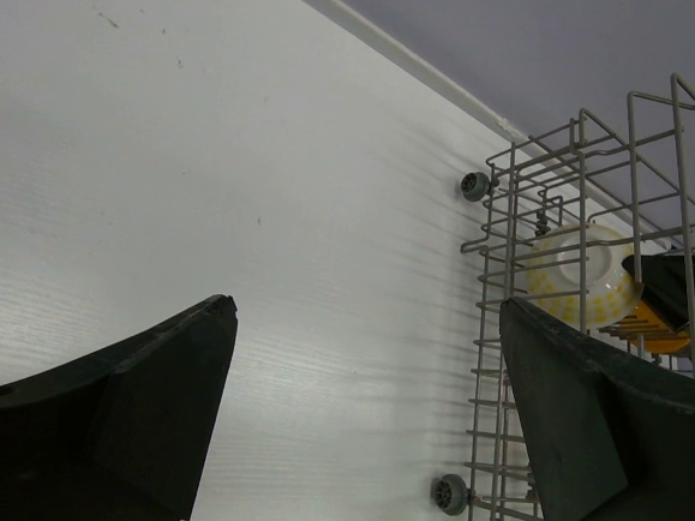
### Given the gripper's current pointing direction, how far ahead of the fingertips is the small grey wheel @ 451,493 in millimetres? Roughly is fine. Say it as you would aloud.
Fifteen millimetres.

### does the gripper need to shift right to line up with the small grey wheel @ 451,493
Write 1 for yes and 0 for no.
1

